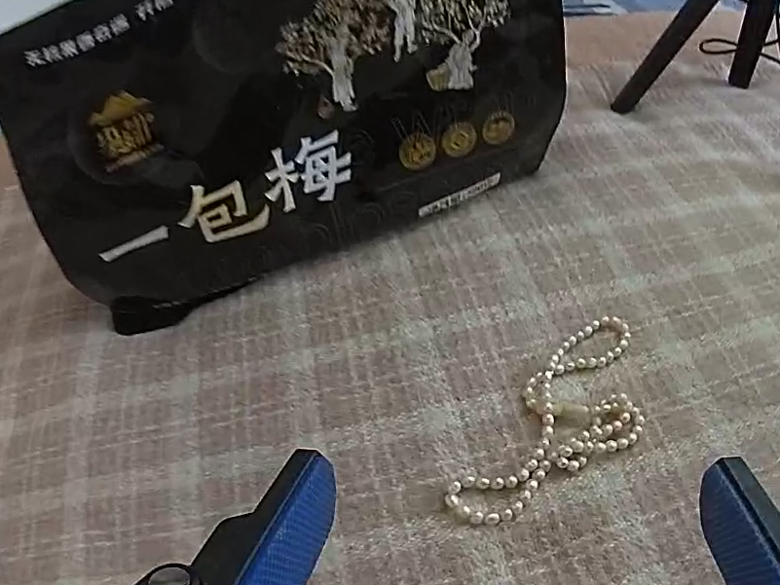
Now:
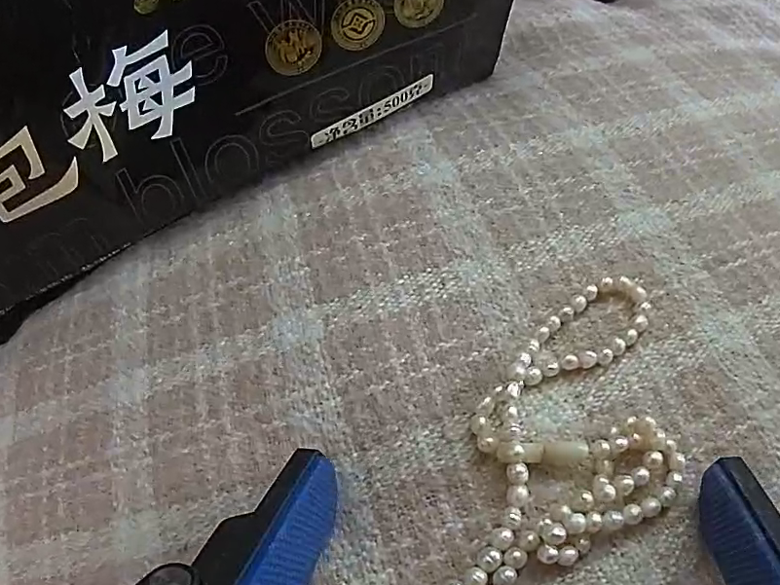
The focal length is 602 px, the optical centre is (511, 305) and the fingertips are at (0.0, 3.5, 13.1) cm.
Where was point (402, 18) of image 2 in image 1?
[487, 138]
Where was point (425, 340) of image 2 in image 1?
[495, 344]
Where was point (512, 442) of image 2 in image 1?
[545, 402]
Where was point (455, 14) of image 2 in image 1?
[520, 136]
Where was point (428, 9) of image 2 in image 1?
[504, 133]
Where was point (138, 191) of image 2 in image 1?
[304, 232]
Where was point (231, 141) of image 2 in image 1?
[370, 207]
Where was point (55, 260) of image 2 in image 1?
[233, 271]
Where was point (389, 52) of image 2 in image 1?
[476, 158]
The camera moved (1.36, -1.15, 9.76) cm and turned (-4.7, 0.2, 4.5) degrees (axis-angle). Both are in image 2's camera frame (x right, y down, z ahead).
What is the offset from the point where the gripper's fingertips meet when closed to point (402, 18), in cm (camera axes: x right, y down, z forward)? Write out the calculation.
In image 1: (487, 138)
Lens distortion: too large to triangulate
Estimated depth: about 16.5 cm
Right of the camera: about -3.3 cm
Down from the camera: about -8.6 cm
From the fingertips = (right, down, depth) - fingertips = (-3.3, -8.6, 16.5) - (0.0, 3.5, 13.1) = (-3.3, -12.1, 3.4) cm
Between the fingers? no
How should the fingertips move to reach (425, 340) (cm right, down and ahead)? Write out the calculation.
In image 1: (495, 344)
Lens distortion: small
With the camera's turn undone = (495, 344) rotated by (4.7, -0.2, -4.5) degrees = (494, 296)
Shift in x = 494 - 425 = 69 px
Pixels from centre = 494 - 511 = -17 px
Depth = (focal length * move right - pixels from centre * move ahead) / shift = (602 * 1.36 - (-17) * 9.76) / 69 = (818.72 - (-165.92)) / 69 = 984.64 / 69 = 14.3 cm
Right of the camera = (x - centre x) * depth / focal length = (425 - 511) * 14.3 / 602 = -2.0 cm
Down from the camera = (y - centre y) * depth / focal length = (340 - 305) * 14.3 / 602 = 0.8 cm
From the fingertips = (right, down, depth) - fingertips = (-2.0, 0.8, 14.3) - (0.0, 3.5, 13.1) = (-2.0, -2.7, 1.2) cm
Between the fingers? no
